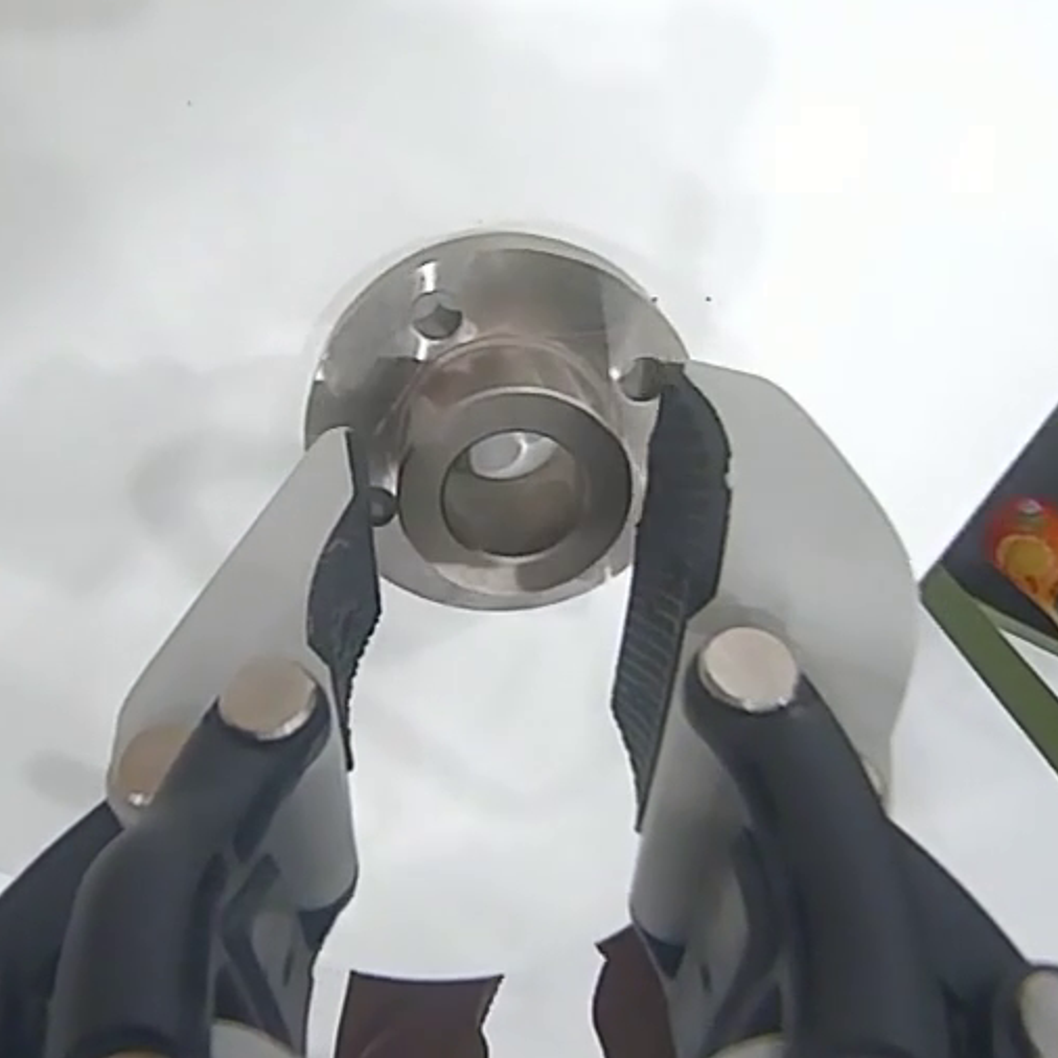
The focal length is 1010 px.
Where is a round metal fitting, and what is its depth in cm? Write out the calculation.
Pixel: (507, 513)
Endpoints: (435, 599), (534, 238)
Apparent span = √((534 − 435)² + (599 − 238)²) = 374 px
Actual span ≈ 4.8 cm
Distance = focal length × actual span ÷ apparent span = 1010 × 4.8 ÷ 374 = 13.0 cm
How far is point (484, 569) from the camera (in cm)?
11.9
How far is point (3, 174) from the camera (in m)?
0.127
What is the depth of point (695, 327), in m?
0.141
